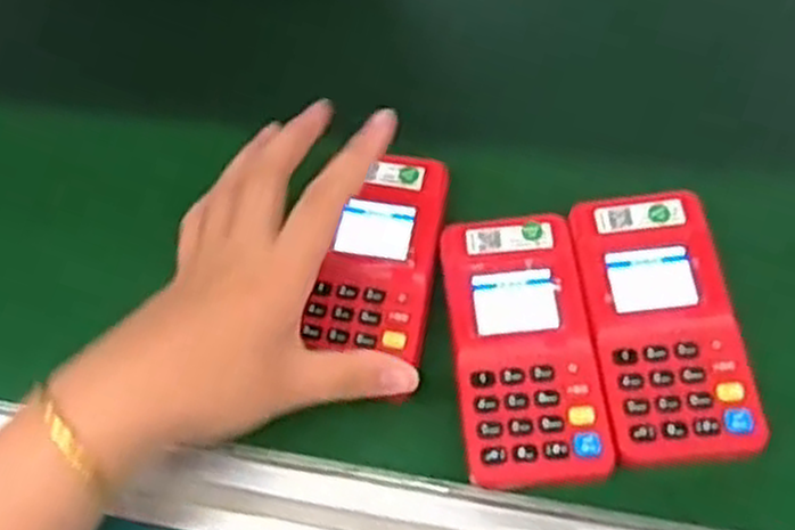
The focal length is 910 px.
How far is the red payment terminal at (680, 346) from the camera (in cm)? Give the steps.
Edge pixels: (642, 196), (697, 463)
Physical span ≈ 12.1 cm
Span in the image = √((697 − 642)² + (463 − 196)²) = 273 px
Distance = focal length × physical span / span in the image = 910 × 12.1 / 273 = 40.3 cm
